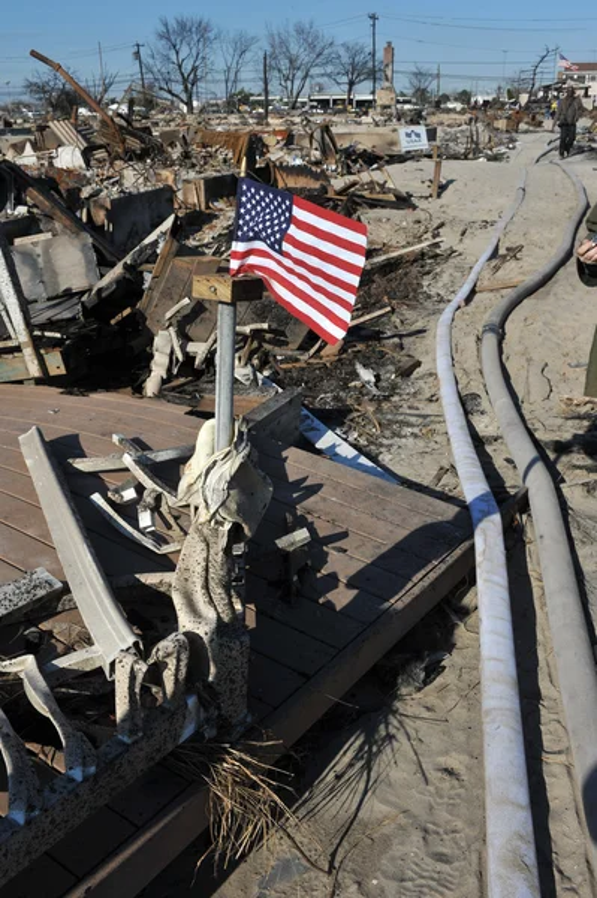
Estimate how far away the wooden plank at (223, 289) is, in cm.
268.2
